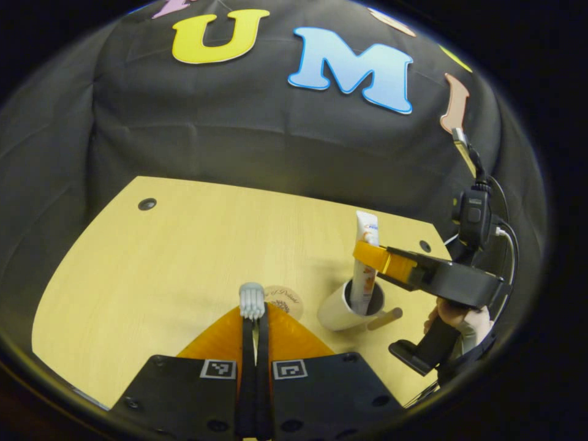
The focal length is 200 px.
How far from the camera would you say the light wooden desktop at 157,263 is? No need to be exact. about 32 cm
Find the distance between the light wooden desktop at 157,263 and the white cup at 337,313. No need to be exact. about 36 cm
What's the distance from my viewpoint to the white cup at 337,313? No need to be exact. about 27 cm
Is the toothpaste tube at 367,229 farther from the camera than the round coaster at 289,300? True or false? false
What depth would a depth sensor at the camera report for the point at 141,136? No need to be exact. about 54 cm
Tell me the distance between the camera and the point at 278,90. No need to be exact. about 51 cm
